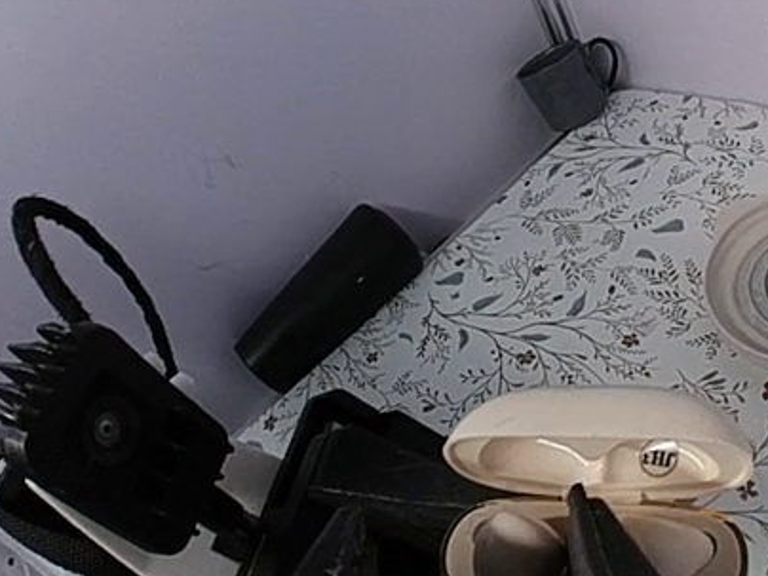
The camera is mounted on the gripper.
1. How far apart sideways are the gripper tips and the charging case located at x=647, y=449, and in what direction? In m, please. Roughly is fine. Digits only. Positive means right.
0.03
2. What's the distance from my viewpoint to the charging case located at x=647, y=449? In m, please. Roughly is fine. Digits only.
0.09
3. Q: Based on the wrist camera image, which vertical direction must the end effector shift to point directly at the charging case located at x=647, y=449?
up
